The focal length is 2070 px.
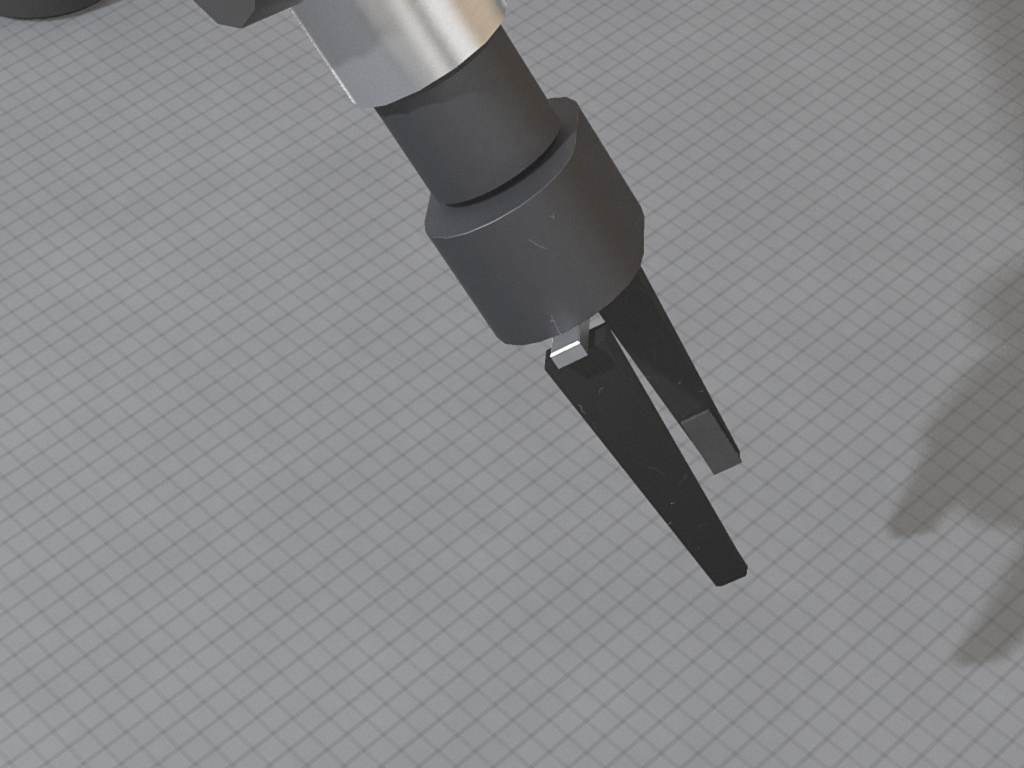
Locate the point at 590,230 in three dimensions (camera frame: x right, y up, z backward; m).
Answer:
(0.024, 0.048, -0.643)

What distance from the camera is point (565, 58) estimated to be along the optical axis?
1041 millimetres

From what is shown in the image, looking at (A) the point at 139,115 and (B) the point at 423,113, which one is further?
(A) the point at 139,115

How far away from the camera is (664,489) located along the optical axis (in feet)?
2.228

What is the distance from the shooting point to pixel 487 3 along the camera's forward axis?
62.8cm

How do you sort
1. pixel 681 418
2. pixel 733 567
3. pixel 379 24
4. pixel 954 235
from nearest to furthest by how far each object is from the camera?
1. pixel 379 24
2. pixel 733 567
3. pixel 681 418
4. pixel 954 235

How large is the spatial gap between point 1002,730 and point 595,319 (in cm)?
26.0

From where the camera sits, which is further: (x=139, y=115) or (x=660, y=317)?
(x=139, y=115)

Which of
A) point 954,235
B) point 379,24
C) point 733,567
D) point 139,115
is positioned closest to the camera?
point 379,24

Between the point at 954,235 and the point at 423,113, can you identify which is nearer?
the point at 423,113

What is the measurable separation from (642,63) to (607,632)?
351mm

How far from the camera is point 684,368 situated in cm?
74.1

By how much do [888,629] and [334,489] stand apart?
0.755ft

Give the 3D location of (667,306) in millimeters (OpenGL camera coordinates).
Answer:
(69, 34, -921)

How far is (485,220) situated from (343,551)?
233 mm

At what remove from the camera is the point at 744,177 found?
97.9 cm

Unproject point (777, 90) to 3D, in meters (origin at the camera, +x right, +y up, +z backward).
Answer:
(0.131, 0.145, -1.022)

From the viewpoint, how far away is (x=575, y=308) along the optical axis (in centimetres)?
64.7

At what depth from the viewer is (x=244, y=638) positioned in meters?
0.800

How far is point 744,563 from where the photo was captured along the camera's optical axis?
0.701m

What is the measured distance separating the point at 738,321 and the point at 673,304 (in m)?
0.030

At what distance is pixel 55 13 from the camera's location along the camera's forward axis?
105.9 centimetres

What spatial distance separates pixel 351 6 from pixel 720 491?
1.027ft
